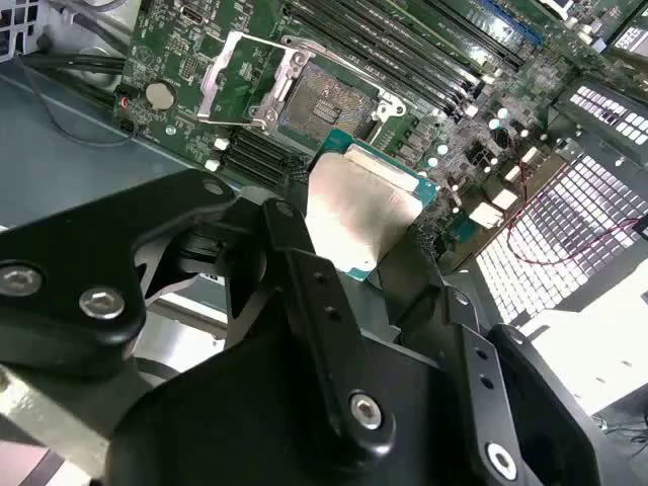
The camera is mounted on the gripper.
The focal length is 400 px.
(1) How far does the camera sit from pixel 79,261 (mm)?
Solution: about 68 millimetres
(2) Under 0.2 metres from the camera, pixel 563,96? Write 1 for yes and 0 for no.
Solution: 0
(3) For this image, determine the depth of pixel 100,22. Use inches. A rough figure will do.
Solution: about 11 inches
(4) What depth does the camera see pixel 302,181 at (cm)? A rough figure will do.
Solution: about 13 centimetres
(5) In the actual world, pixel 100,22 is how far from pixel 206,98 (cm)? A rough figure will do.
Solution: about 12 centimetres
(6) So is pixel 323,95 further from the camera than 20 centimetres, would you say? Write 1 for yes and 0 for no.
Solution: 1
